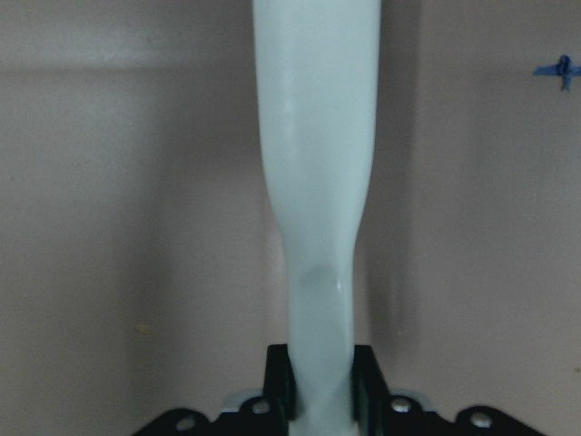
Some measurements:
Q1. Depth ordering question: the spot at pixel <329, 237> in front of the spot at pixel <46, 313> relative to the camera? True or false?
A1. true

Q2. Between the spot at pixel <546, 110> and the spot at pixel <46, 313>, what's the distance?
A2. My estimate is 29.9 centimeters.

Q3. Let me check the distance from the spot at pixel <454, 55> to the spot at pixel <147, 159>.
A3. Somewhere around 16.6 centimeters.

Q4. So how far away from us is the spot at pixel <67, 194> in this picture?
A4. 22.9 centimeters, roughly.

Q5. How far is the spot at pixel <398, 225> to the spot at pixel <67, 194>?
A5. Best guess: 18.2 centimeters.

